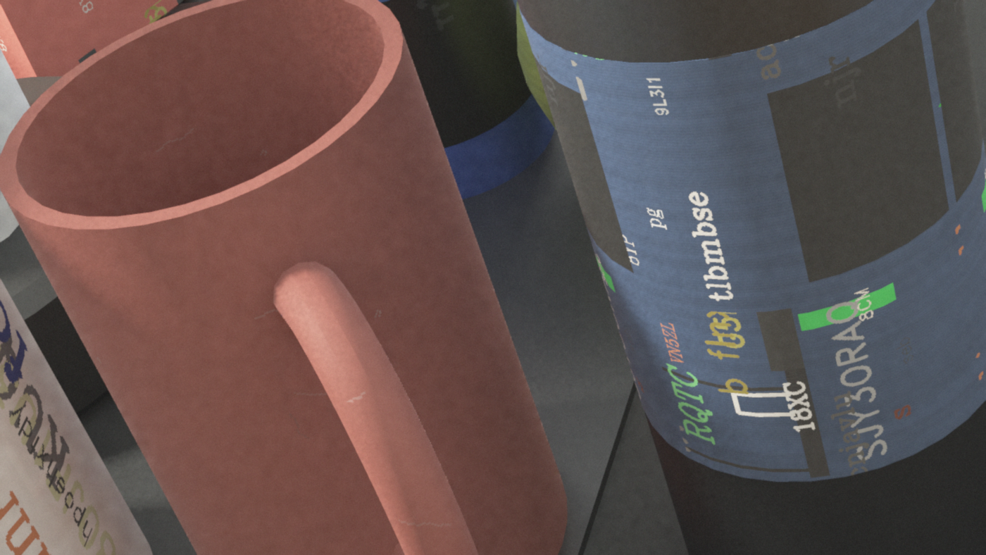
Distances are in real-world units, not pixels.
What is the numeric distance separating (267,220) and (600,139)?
1.97 inches

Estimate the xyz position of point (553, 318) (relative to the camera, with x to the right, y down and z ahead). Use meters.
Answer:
(0.013, 0.009, 0.380)

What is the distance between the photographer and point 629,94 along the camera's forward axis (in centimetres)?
23.3

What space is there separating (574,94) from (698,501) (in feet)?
0.257

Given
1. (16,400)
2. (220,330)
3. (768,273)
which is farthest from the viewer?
(16,400)

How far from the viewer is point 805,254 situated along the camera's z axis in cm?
24.2

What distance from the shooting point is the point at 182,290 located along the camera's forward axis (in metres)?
0.262

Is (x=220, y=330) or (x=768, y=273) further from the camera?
(x=220, y=330)

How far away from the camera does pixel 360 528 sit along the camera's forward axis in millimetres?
291

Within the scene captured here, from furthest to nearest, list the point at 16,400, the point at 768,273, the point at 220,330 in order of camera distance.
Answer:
the point at 16,400
the point at 220,330
the point at 768,273

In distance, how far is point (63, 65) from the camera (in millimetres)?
531

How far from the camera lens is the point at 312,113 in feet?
1.039

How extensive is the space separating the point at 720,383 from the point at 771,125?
4.7 cm

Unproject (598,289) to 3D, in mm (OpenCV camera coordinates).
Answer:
(23, 2, 383)

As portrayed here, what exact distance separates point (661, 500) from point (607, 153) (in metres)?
0.106

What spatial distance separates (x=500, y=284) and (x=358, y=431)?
153 mm

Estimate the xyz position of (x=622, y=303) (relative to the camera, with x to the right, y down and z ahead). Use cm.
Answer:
(1.9, 0.4, 26.8)

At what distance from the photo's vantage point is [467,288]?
0.955ft

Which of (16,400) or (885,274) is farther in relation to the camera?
(16,400)

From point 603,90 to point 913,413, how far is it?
0.229 feet

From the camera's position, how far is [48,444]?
30.4 centimetres

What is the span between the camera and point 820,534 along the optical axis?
0.275 meters
